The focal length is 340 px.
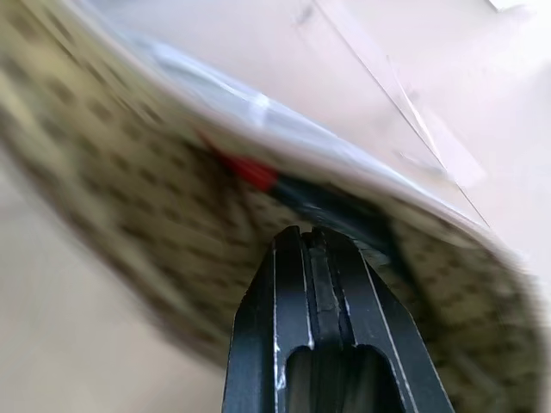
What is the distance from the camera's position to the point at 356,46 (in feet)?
0.817

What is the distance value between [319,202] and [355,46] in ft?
0.638

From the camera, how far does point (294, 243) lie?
0.079m

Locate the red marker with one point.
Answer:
[250, 170]

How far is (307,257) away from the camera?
0.075 meters

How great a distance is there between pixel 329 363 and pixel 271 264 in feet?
0.074

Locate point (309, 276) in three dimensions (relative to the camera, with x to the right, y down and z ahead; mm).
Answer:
(8, 14, 69)

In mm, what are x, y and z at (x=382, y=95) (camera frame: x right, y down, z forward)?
(77, -77, 235)

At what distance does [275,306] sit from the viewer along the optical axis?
0.206ft

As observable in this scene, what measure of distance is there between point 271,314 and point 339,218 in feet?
0.151

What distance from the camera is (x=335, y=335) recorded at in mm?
60

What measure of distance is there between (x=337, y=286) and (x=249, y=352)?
0.022m

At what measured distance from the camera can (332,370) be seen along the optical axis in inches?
2.39

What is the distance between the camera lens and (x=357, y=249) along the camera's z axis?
2.95 inches

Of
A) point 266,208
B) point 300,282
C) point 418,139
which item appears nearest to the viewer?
point 300,282

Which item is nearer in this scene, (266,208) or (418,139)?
(266,208)

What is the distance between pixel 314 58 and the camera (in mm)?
233

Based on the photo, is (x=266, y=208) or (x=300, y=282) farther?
(x=266, y=208)
